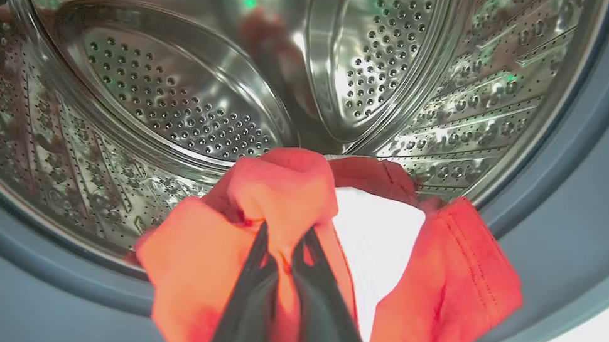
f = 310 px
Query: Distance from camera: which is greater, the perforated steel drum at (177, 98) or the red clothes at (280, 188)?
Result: The perforated steel drum
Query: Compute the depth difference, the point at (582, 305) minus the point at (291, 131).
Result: -33.4 cm
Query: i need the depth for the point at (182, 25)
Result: 37.0 cm
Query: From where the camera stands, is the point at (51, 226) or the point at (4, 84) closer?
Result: The point at (51, 226)
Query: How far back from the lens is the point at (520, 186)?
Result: 18.1 cm
